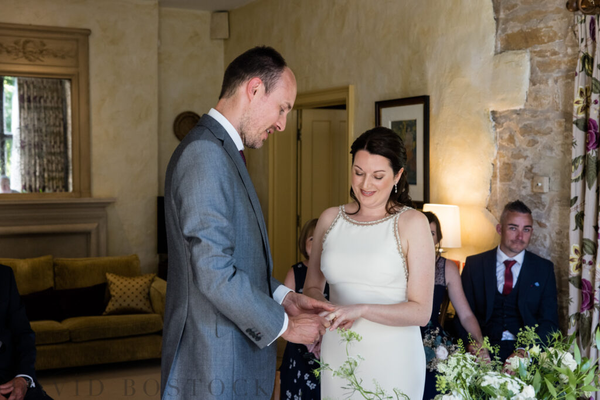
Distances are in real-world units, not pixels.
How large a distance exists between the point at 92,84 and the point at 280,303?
562 centimetres

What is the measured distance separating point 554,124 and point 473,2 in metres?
1.14

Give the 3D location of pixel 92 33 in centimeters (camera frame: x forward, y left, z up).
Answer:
(714, 239, 193)

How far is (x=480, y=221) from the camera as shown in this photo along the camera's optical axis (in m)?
4.36

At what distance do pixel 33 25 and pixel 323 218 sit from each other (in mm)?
5458

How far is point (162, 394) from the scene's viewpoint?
207 cm

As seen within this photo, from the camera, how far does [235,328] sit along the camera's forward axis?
1986 mm

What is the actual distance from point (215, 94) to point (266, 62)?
6198 mm

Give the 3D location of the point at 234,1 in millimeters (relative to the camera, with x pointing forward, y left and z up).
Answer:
(7520, 801, 2413)

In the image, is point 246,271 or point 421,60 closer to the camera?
point 246,271

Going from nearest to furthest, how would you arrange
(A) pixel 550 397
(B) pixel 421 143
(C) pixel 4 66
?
(A) pixel 550 397, (B) pixel 421 143, (C) pixel 4 66

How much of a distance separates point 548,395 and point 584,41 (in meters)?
2.79

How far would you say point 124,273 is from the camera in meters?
6.46

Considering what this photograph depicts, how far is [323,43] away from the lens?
615cm

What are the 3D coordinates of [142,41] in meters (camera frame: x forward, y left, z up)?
(7.35, 1.87, 1.89)

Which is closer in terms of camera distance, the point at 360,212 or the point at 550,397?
the point at 550,397

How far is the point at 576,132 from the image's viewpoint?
3.58m

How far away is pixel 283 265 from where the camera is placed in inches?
284

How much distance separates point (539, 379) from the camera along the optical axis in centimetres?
133

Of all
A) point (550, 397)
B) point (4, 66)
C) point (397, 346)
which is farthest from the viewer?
point (4, 66)

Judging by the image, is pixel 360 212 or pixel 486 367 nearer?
pixel 486 367

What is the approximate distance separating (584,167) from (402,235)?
1.62 metres

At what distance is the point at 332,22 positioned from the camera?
5996 millimetres
